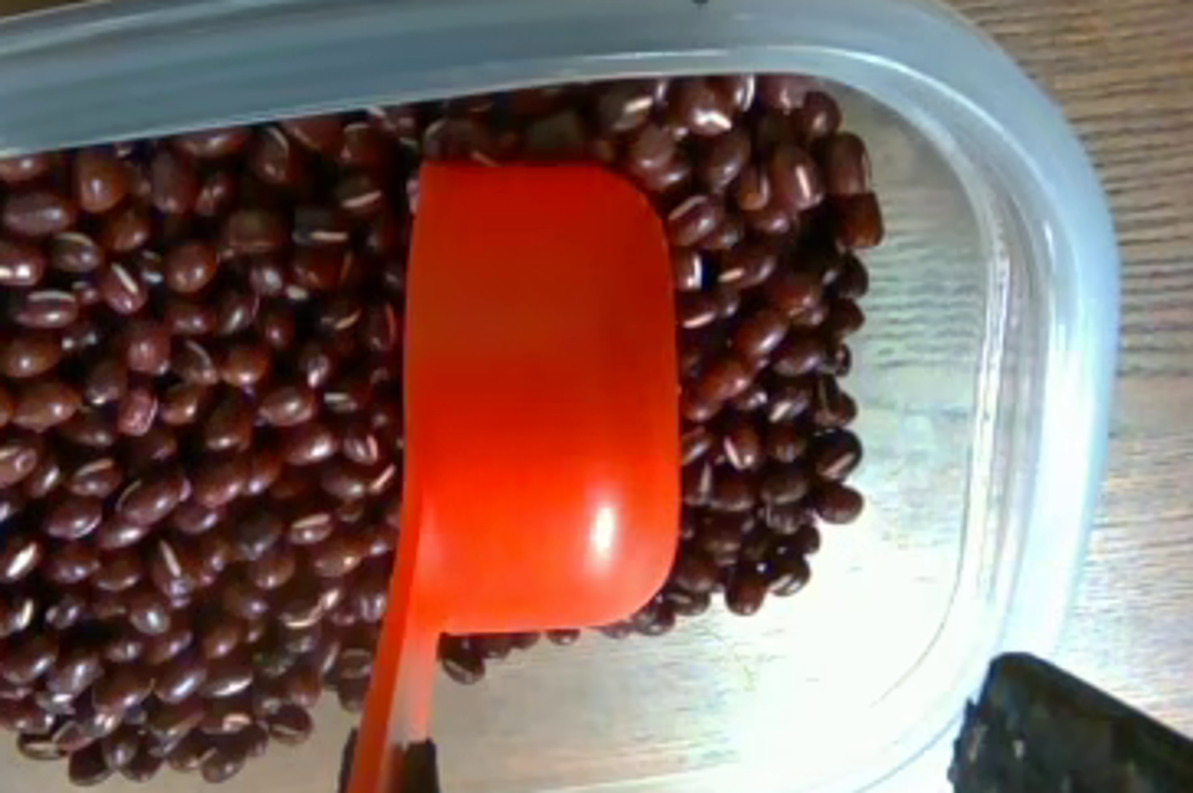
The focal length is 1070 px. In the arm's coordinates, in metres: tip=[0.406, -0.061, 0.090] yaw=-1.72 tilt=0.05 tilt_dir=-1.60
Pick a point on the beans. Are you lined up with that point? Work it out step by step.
Beans: at (86, 444)
Going straight down, the gripper lands at: (460, 578)
Error right in the image ≈ -0.044 m
Error up in the image ≈ 0.003 m
Image right, in the arm's axes = (cos(yaw), sin(yaw)) = (cos(-1.72), sin(-1.72)) = (-0.149, -0.989)
Image up, in the arm's axes = (-sin(yaw), cos(yaw)) = (0.989, -0.149)
Move = error right · image right + error up · image up = -0.044 · (-0.149, -0.989) + 0.003 · (0.989, -0.149) = (0.010, 0.043) m
Target = tip + move = (0.406, -0.061) + (0.010, 0.043) = (0.416, -0.018) m
Distance to move = √(0.010² + 0.043²) = 0.044 m
Lined up (within 0.02 m)? 0.044 ≥ 0.02, so no
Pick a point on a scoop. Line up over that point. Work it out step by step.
Scoop: at (539, 391)
Going straight down, the gripper lands at: (460, 578)
Error right in the image ≈ 0.008 m
Error up in the image ≈ 0.018 m
Image right, in the arm's axes = (cos(yaw), sin(yaw)) = (cos(-1.72), sin(-1.72)) = (-0.149, -0.989)
Image up, in the arm's axes = (-sin(yaw), cos(yaw)) = (0.989, -0.149)
Move = error right · image right + error up · image up = 0.008 · (-0.149, -0.989) + 0.018 · (0.989, -0.149) = (0.017, -0.011) m
Target = tip + move = (0.406, -0.061) + (0.017, -0.011) = (0.423, -0.072) m
Distance to move = √(0.017² + (-0.011)²) = 0.02025 m
Lined up to begin with (within 0.02 m)? 0.02025 ≥ 0.02, so no
